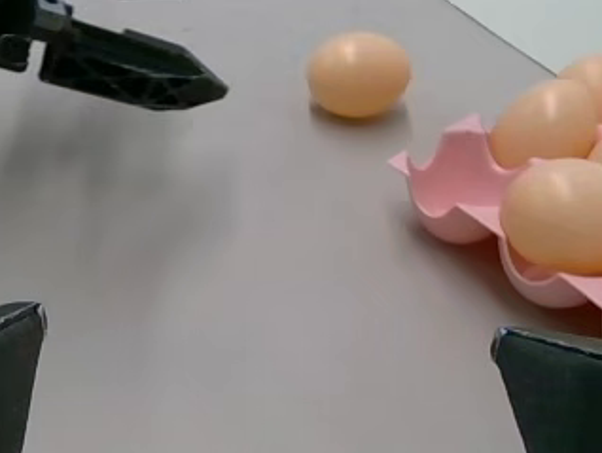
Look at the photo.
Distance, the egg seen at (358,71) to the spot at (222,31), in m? About 0.099 m
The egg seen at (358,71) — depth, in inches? About 13.7 in
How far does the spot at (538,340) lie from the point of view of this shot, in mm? About 94 mm
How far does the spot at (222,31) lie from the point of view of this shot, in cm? About 41.0 cm
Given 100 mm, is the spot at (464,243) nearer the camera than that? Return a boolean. False
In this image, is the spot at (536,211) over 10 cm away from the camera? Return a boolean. True
